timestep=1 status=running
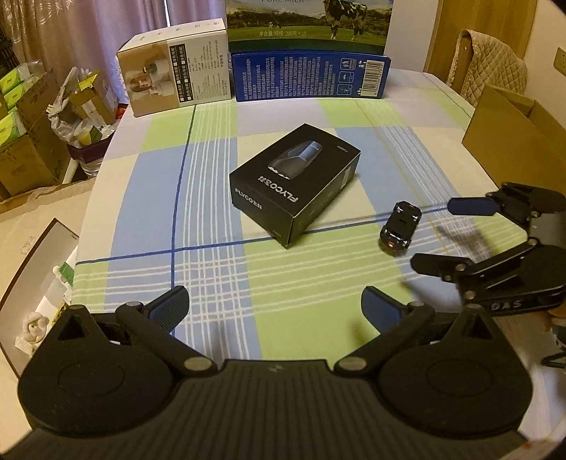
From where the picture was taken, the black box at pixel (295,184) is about two hundred forty-three millimetres away.
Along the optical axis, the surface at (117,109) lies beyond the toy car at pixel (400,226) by five hundred ninety-two millimetres.
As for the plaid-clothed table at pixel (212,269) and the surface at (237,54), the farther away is the surface at (237,54).
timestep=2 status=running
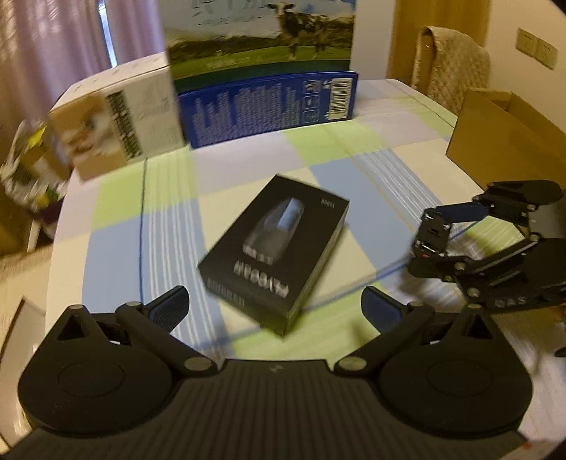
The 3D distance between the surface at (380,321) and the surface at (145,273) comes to two hundred nineteen millimetres.
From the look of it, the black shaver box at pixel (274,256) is one hundred ninety-eight millimetres from the camera.
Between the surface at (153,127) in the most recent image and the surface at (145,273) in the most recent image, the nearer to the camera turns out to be the surface at (145,273) in the most recent image.
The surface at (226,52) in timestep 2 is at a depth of two hundred eighty-seven millimetres.
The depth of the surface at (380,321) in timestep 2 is one hundred eleven millimetres.
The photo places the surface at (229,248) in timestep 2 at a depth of two hundred three millimetres.
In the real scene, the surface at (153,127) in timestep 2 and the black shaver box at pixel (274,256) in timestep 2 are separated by two hundred seventy-two millimetres, point to point.
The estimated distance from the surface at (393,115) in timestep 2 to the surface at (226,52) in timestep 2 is three hundred thirty-nine millimetres.
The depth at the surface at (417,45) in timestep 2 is five hundred thirty-three millimetres.
